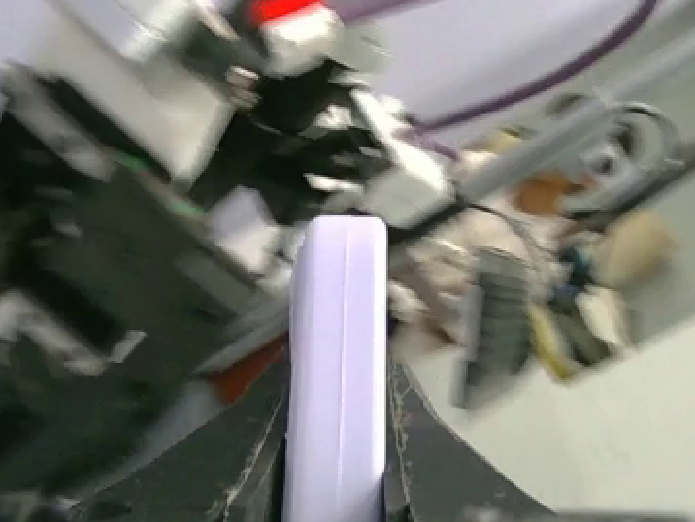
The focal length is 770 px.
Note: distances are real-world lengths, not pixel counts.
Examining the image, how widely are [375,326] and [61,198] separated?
0.181 metres

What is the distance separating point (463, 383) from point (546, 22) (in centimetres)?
41.6

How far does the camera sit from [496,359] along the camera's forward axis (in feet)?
2.836

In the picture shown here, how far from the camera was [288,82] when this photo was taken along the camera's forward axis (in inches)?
10.85

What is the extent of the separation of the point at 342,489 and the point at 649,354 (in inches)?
107.55

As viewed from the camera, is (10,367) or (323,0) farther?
(10,367)

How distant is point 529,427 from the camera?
265.7 centimetres

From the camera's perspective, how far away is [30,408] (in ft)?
1.935

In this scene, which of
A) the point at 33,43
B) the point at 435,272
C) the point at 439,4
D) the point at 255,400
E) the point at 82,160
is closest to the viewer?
the point at 255,400

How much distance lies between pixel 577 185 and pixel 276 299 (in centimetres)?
36.8

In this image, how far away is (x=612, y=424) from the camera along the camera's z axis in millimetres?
2502

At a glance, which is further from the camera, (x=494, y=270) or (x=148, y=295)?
(x=494, y=270)

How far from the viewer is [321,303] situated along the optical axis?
3.95 inches

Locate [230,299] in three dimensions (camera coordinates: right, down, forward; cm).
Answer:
(-3.5, 1.2, 22.7)

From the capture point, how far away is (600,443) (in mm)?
2478

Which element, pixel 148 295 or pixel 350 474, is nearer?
pixel 350 474

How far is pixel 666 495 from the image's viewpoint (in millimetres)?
2264

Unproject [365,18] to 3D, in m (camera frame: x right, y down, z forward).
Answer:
(0.007, -0.088, 0.281)

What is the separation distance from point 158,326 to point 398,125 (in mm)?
292

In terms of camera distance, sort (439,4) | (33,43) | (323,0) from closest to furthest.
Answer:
(323,0) → (33,43) → (439,4)

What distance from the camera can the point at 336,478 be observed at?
0.287 feet

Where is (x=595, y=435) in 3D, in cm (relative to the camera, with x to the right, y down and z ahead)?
(82.7, 58.4, 251.1)

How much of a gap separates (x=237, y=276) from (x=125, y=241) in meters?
0.037
